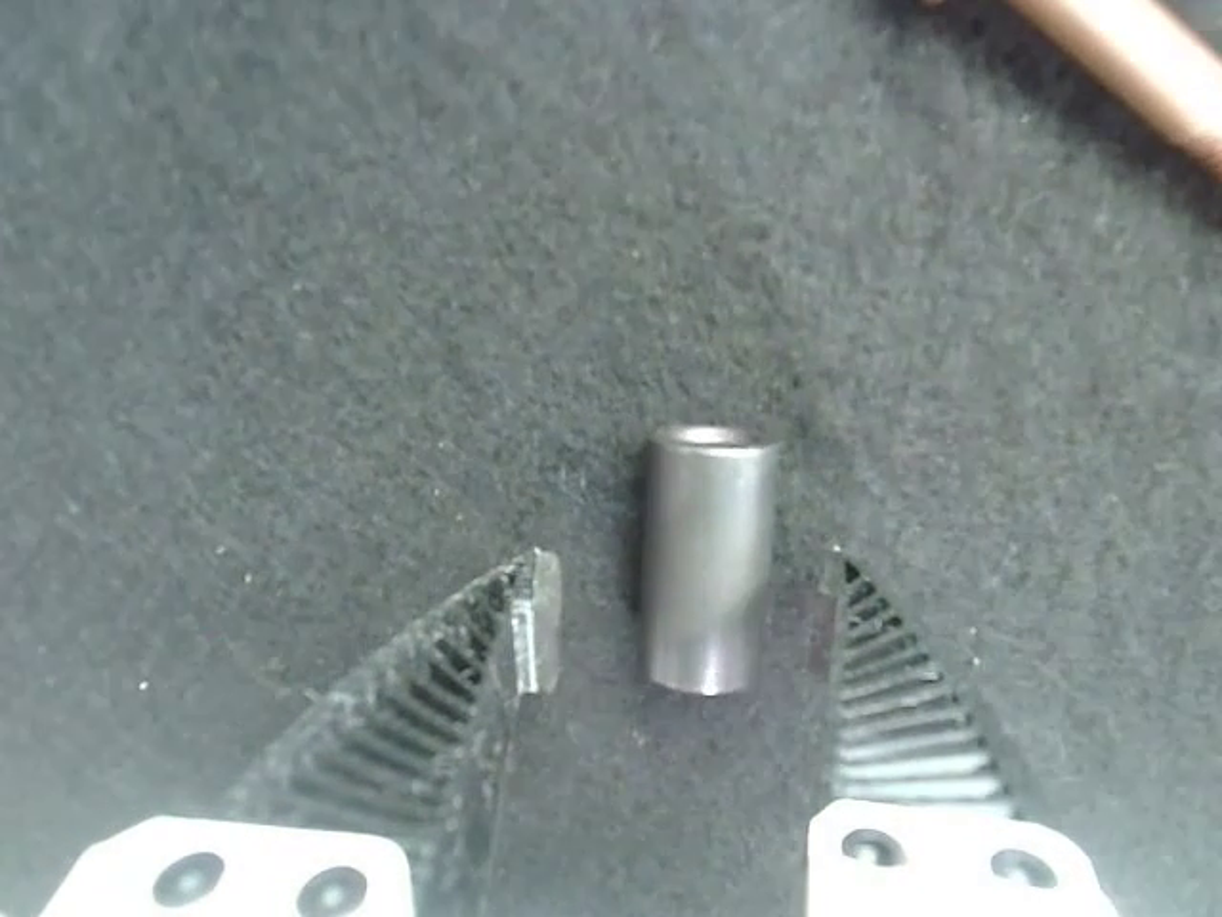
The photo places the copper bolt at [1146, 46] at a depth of 0.12m.
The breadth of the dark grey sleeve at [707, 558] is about 0.02m.
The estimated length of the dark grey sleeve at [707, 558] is 0.04m.
